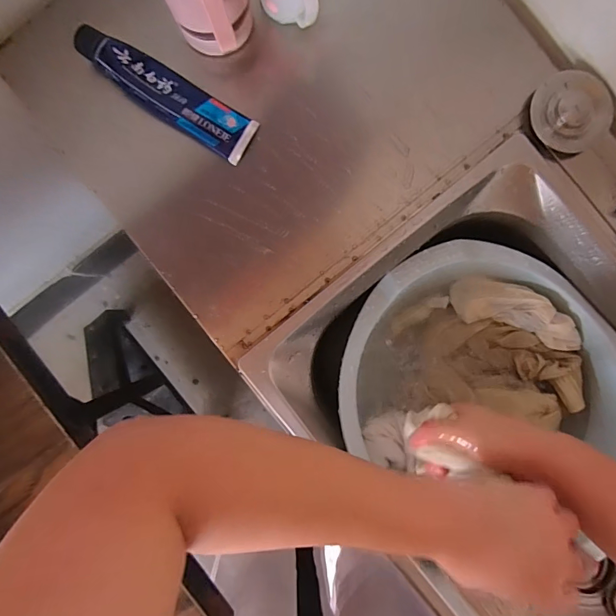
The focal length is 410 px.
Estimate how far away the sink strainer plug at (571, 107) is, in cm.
44.0
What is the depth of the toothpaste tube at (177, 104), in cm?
43.5
